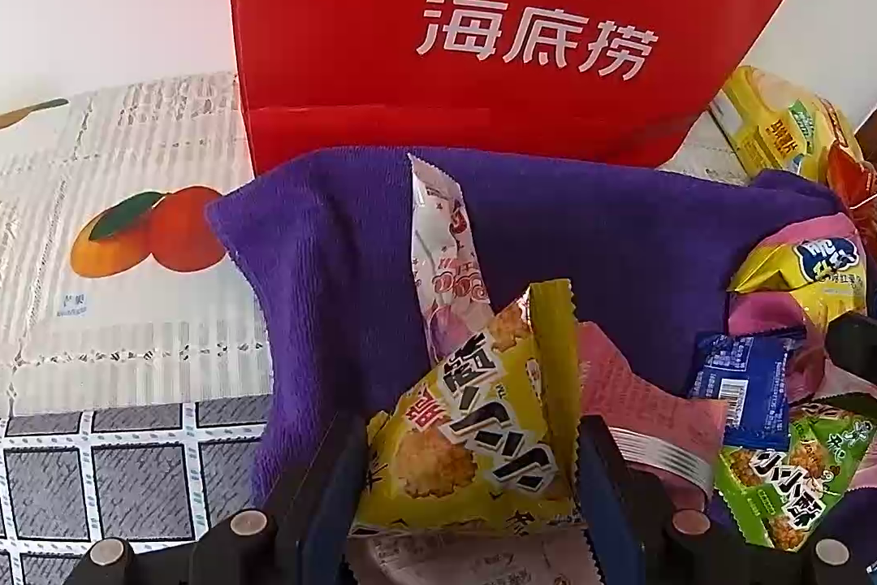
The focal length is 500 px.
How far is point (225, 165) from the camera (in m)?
0.22
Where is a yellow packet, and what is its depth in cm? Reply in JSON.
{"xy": [474, 448], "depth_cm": 10.5}
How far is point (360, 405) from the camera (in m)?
0.16
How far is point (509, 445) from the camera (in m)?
0.11
